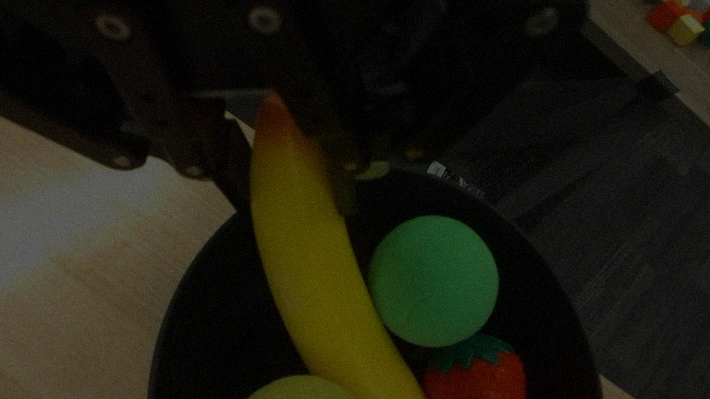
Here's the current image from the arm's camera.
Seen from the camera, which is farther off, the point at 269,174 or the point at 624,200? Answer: point at 624,200
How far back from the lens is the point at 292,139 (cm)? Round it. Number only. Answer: 15
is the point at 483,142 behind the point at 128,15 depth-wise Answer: yes
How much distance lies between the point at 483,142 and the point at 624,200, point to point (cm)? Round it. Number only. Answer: 63
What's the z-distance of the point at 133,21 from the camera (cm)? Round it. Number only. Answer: 7
